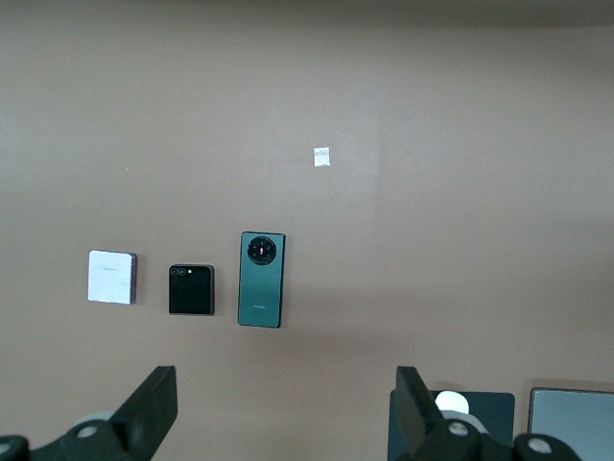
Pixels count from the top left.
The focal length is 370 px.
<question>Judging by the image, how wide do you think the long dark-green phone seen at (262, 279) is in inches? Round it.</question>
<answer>~3 inches</answer>
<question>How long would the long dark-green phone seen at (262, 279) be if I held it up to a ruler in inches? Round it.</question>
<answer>~6 inches</answer>
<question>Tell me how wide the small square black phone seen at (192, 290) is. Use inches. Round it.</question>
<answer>~3 inches</answer>
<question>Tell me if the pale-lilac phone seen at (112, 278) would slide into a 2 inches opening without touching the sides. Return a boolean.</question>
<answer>false</answer>
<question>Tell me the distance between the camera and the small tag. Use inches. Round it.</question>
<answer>~24 inches</answer>
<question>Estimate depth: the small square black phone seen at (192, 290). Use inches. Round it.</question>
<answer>~24 inches</answer>
